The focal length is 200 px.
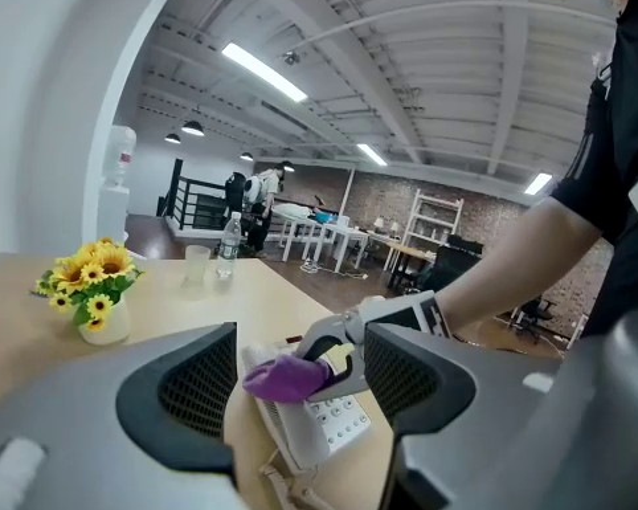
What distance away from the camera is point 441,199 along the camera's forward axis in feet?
14.386

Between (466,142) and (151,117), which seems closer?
(466,142)

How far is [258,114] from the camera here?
391.2 centimetres

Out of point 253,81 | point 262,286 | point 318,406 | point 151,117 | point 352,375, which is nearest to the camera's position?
point 352,375

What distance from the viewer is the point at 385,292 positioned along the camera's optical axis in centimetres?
346.5

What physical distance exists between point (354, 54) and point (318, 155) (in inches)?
178.90

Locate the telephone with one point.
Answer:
[318,424]

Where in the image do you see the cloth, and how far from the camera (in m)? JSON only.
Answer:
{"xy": [289, 376], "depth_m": 0.216}

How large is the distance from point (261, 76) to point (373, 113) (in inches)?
87.47

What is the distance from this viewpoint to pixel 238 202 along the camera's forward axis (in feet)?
8.582

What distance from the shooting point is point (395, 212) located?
5004 mm

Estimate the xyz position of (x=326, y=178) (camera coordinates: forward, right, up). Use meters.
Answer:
(5.967, 0.258, 2.407)

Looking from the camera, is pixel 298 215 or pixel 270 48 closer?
pixel 270 48

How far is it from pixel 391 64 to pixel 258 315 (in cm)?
296.5

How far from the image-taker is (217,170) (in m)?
5.219

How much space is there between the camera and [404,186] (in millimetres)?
4849

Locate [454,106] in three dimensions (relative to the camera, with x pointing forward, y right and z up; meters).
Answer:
(2.131, 2.015, 2.038)

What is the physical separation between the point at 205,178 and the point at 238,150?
4.508ft

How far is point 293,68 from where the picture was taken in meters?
2.228
